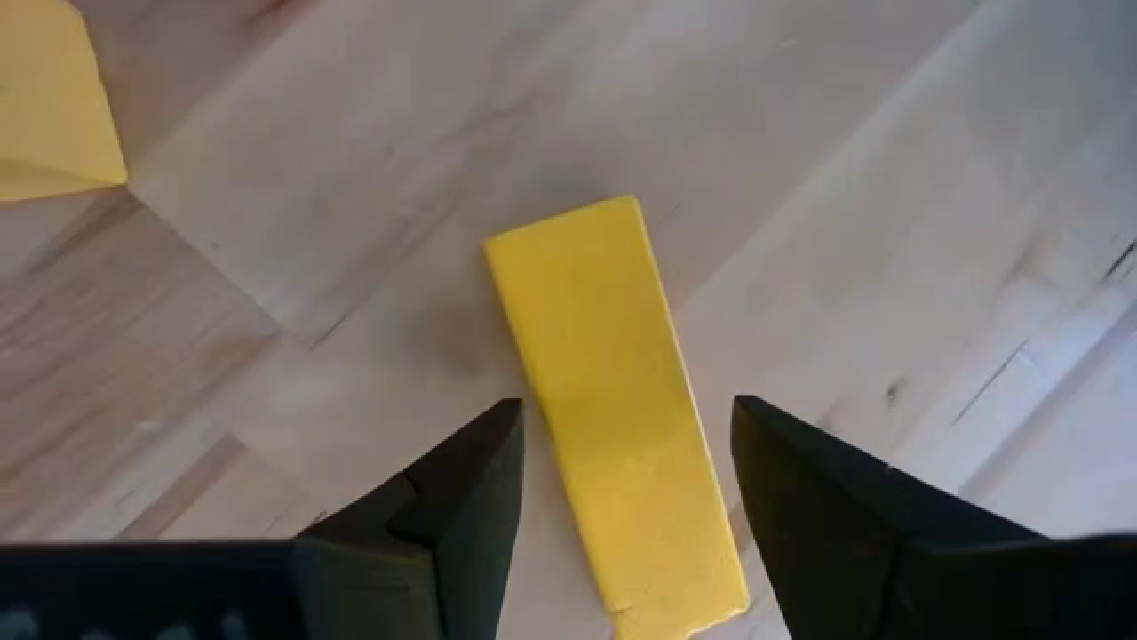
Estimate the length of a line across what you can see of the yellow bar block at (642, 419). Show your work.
Physical span ≈ 2.9 cm
Edge pixels: (552, 449), (694, 402)
Span in the image = √((694 - 552)² + (449 - 402)²) = 150 px
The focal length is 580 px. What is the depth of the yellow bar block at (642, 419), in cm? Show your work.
Distance = focal length · physical span / span in the image = 580 · 2.9 / 150 = 11.2 cm
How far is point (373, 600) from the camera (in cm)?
4.8
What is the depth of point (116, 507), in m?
0.11
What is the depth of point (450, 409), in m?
0.12
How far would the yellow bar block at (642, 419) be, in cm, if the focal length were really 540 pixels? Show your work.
Distance = focal length · physical span / span in the image = 540 · 2.9 / 150 = 10.4 cm
